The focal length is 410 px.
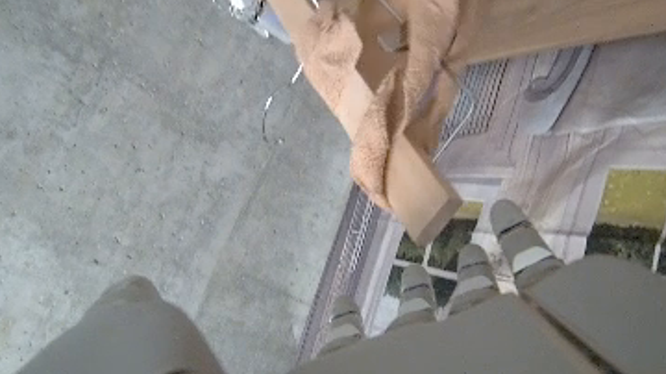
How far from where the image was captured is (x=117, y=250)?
809mm

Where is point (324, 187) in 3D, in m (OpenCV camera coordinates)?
(-0.020, 0.006, 1.053)

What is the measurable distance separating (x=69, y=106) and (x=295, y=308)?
2.043 feet

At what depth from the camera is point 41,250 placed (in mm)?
744

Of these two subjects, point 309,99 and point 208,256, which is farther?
point 309,99

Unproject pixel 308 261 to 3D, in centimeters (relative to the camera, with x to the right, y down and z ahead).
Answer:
(-6.3, 18.0, 104.5)

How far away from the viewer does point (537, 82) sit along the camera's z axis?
70.1 cm

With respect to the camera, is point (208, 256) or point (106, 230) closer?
point (106, 230)

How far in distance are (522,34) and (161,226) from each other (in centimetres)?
74.2

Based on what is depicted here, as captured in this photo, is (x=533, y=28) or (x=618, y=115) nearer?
(x=618, y=115)

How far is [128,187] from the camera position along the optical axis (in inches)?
31.97

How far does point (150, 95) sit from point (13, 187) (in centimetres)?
27.4

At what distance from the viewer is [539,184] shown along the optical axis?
618 mm

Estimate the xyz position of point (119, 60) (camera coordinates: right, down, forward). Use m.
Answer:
(-0.395, -0.212, 0.792)

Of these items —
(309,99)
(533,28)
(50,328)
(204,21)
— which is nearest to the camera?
(533,28)

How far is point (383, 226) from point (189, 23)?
542 millimetres

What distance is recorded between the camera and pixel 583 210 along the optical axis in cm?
53.3

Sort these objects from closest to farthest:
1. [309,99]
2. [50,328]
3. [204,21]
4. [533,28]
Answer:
[533,28]
[50,328]
[204,21]
[309,99]

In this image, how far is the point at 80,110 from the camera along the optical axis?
30.07 inches

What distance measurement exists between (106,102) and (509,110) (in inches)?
28.71

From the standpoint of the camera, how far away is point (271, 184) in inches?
38.27

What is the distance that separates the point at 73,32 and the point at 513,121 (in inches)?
30.56

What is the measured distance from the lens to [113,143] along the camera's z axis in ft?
2.609
